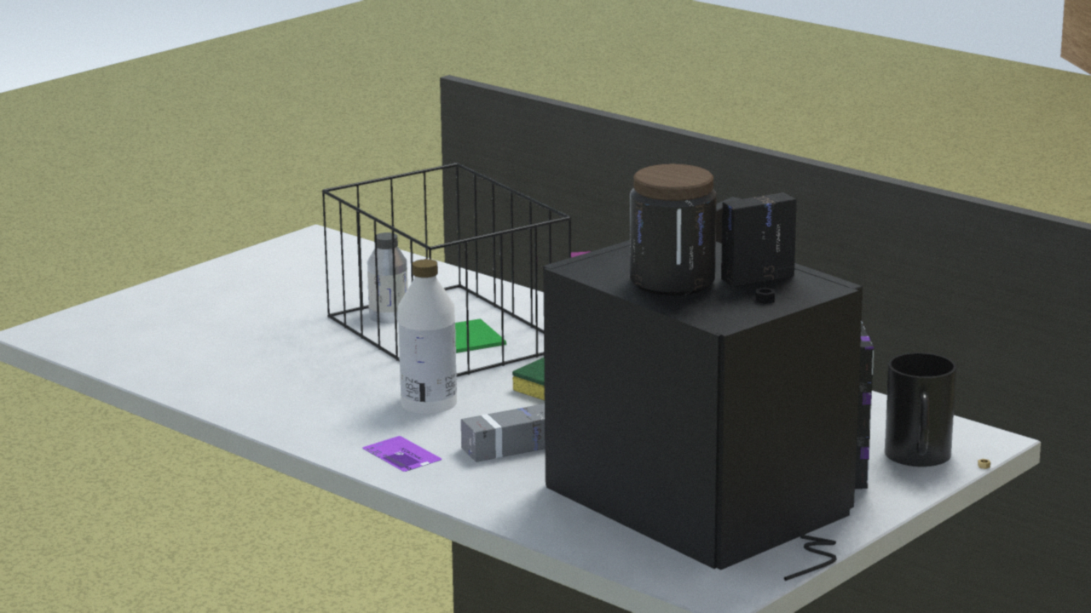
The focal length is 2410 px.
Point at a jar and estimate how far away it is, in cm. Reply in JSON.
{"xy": [672, 229], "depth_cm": 246.6}
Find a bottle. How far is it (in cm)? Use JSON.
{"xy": [427, 343], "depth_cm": 283.6}
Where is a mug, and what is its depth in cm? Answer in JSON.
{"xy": [920, 409], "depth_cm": 268.8}
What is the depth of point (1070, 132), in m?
6.912
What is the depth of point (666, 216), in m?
2.462
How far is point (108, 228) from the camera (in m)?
6.189
